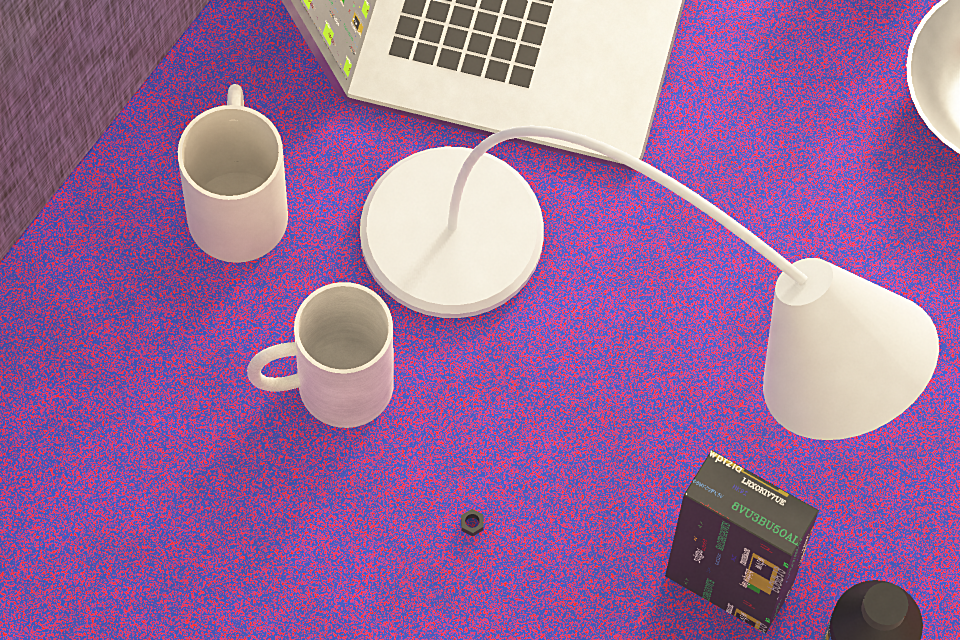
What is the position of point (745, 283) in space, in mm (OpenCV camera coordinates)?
(199, -27, 2445)

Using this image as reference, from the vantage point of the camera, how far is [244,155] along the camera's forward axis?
8.005 ft

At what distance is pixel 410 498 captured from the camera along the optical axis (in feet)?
7.786

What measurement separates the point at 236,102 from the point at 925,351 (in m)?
0.557

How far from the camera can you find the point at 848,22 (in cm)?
253.3

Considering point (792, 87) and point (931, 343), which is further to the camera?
point (792, 87)

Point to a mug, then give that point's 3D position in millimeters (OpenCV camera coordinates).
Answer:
(233, 168), at (-186, -114, 2461)

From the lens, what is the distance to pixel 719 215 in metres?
2.124

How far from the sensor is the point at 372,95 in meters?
2.487

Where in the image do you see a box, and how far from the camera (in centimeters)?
(739, 541), 221.0 centimeters

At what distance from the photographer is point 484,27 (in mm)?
2510

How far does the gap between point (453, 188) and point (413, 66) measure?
16.2 centimetres

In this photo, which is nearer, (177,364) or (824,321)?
(824,321)

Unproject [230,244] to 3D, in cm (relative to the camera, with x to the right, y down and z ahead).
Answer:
(-18.5, -5.6, 241.3)

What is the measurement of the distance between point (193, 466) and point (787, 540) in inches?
18.16

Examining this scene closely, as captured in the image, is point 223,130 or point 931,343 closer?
point 931,343

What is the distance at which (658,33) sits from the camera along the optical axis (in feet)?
8.243

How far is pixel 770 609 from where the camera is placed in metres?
2.289

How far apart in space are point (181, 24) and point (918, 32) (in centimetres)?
71.2
